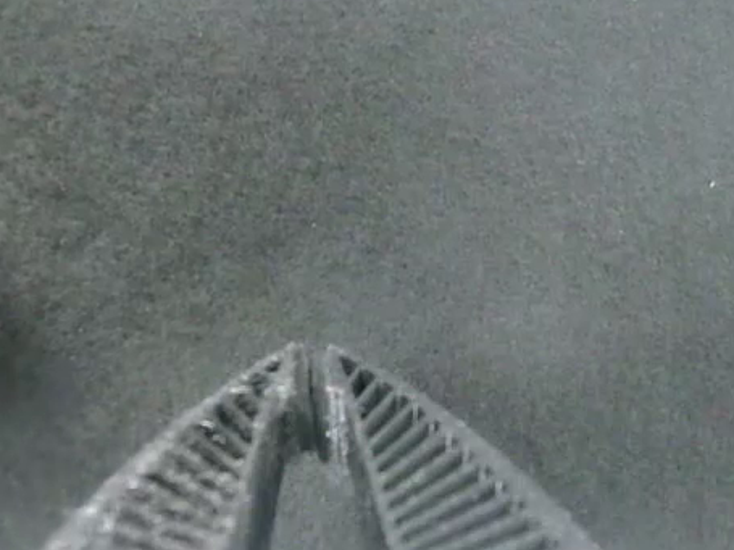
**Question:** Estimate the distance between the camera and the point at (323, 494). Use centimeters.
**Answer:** Close to 16.1 cm.

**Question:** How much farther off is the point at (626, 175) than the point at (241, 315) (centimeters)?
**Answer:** Something like 3.1 cm.

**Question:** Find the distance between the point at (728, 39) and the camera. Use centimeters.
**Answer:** The point at (728, 39) sits about 22.5 cm away.

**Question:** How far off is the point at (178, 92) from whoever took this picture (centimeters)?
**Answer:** I'd estimate 18.7 cm.

